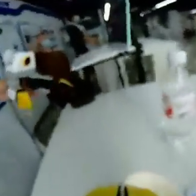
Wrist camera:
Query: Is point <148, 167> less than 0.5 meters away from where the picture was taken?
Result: yes
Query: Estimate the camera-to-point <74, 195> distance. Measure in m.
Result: 0.208 meters
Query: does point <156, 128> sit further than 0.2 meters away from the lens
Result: yes
